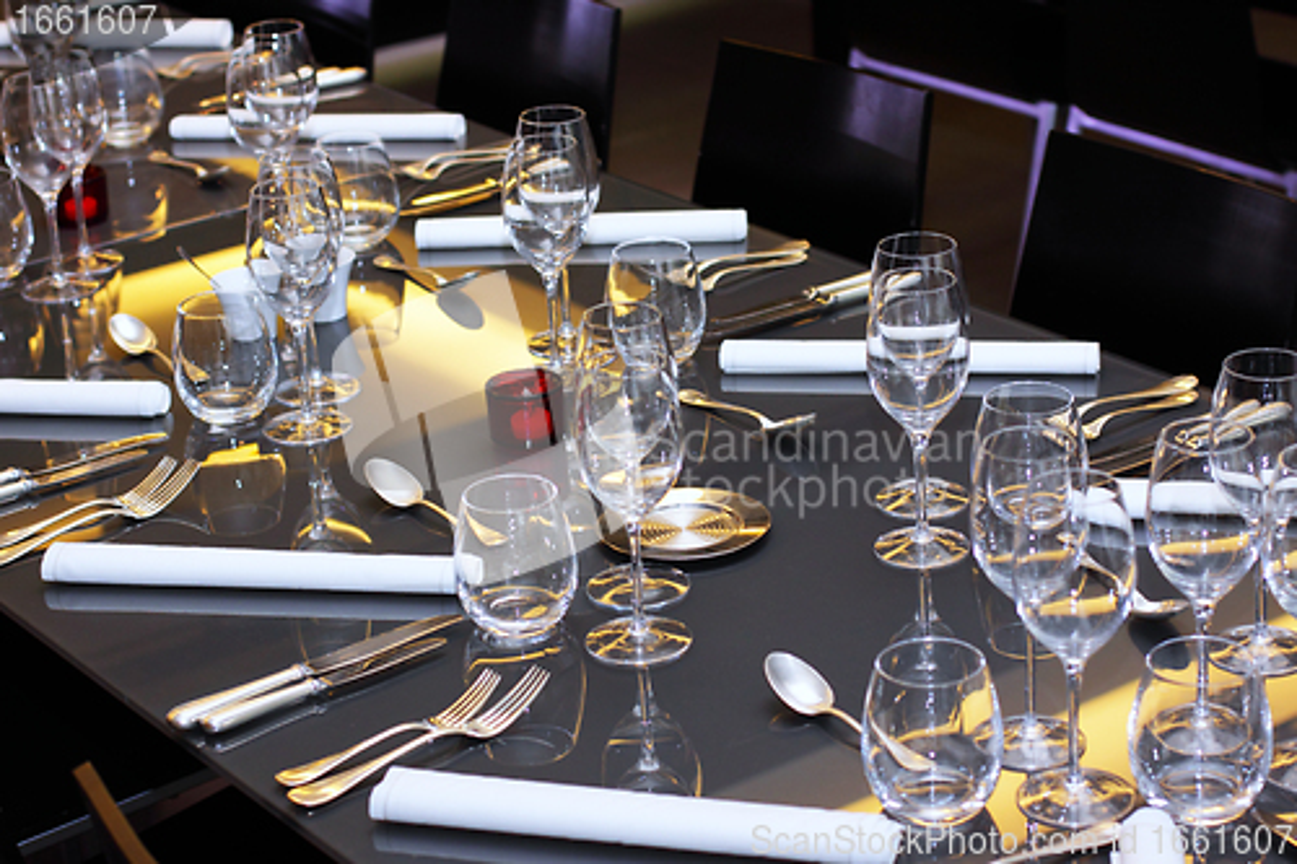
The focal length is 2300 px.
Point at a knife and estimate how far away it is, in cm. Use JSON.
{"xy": [309, 668], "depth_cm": 145.0}
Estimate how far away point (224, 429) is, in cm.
180.0
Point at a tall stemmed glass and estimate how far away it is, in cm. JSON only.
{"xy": [994, 507], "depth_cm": 132.4}
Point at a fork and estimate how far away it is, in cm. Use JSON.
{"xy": [468, 727], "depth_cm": 139.1}
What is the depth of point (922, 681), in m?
1.23
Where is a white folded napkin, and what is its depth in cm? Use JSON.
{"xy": [629, 816], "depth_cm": 128.6}
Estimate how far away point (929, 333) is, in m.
1.54
